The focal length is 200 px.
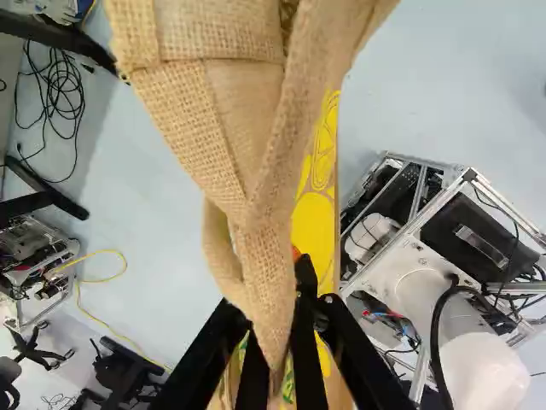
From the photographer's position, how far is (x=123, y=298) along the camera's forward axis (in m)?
1.45

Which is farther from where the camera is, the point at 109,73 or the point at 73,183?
the point at 73,183

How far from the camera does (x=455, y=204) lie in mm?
486

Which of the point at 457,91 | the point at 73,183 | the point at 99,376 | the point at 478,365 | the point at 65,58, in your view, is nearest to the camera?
the point at 478,365

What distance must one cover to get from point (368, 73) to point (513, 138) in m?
0.65

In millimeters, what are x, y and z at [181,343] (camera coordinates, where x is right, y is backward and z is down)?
(-770, -1554, 1009)

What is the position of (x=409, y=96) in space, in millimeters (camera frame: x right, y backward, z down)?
(508, -805, -464)

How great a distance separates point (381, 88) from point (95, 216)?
1663 millimetres

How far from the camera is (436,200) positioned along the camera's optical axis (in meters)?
0.45

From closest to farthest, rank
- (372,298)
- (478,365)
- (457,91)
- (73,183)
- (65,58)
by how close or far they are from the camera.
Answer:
(478,365), (372,298), (457,91), (65,58), (73,183)

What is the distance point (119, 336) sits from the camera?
63.42 inches

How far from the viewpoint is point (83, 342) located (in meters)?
1.70

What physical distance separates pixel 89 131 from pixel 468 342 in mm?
1600

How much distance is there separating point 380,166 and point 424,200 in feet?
1.36

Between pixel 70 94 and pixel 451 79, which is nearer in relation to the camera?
pixel 451 79

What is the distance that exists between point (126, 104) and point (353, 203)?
1.17m

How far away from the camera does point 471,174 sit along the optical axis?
422mm

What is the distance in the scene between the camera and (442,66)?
2.460 ft

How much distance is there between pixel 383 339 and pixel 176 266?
1.18 meters

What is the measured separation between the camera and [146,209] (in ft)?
3.82

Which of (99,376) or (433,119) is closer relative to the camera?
(433,119)

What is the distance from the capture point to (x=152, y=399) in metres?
1.77

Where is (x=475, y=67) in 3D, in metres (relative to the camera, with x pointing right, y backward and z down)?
(0.726, -0.734, -0.544)
